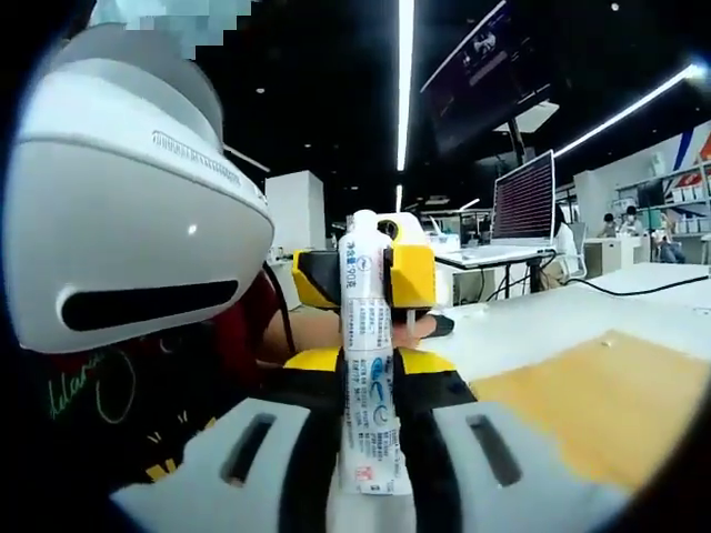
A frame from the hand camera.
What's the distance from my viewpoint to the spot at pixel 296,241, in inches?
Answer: 160.5
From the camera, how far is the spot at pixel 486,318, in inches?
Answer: 16.0
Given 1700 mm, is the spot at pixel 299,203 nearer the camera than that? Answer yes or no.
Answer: no
